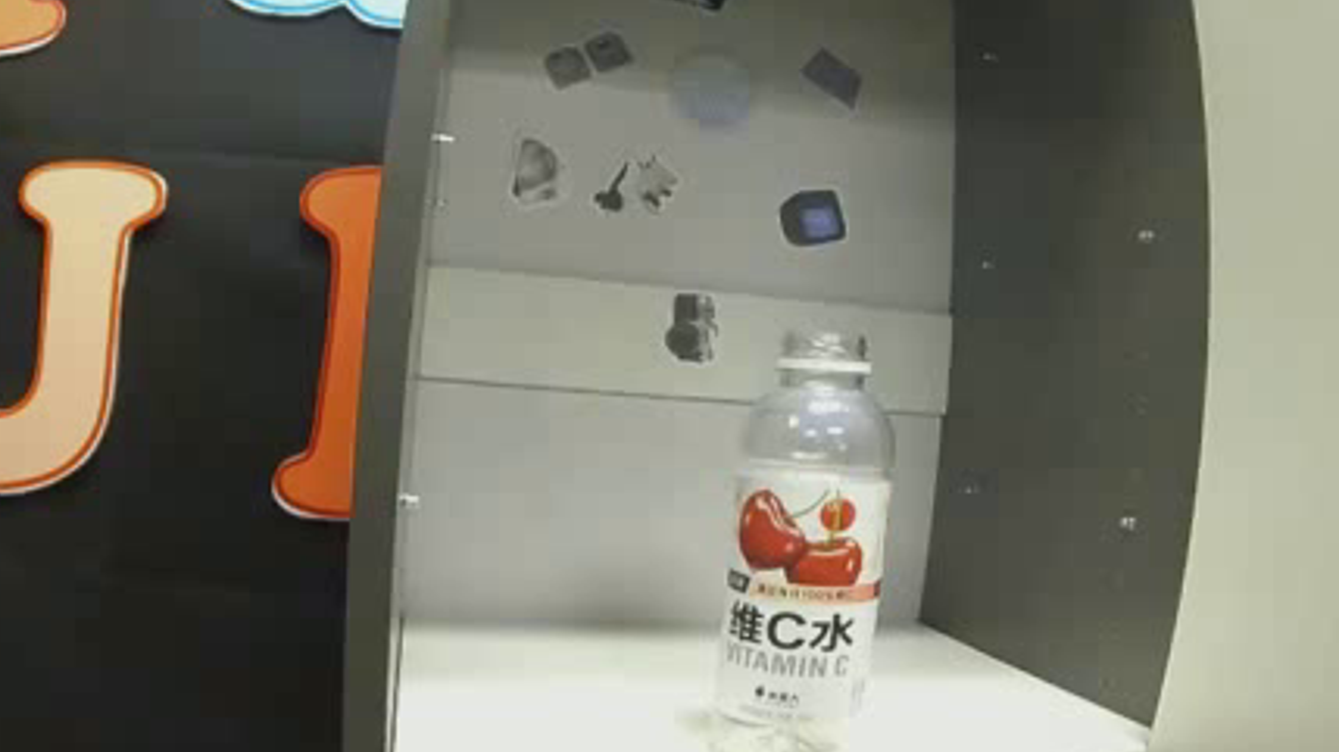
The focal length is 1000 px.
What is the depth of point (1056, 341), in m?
0.52
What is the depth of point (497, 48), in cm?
62.5
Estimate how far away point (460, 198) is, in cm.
61.8
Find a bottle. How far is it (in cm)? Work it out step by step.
Location: (813, 441)
Endpoints: (730, 541), (883, 555)
Size in the image = √((883 - 730)² + (555 - 541)²) = 154 px
Actual size ≈ 6.1 cm
Depth = focal length · actual size / size in the image = 1000 · 6.1 / 154 = 39.6 cm
